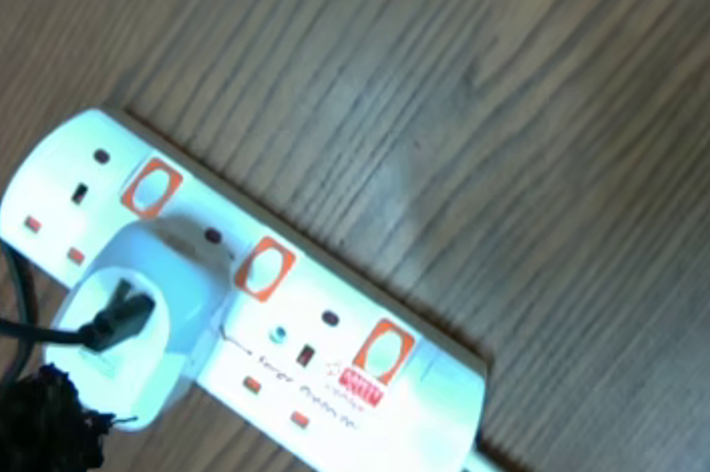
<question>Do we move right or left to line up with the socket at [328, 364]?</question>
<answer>left</answer>
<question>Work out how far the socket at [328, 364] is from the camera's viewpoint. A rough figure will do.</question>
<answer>roughly 9 inches</answer>
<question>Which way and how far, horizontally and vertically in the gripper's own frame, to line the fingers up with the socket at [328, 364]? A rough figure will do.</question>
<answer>left: 1 inch; down: 4 inches</answer>
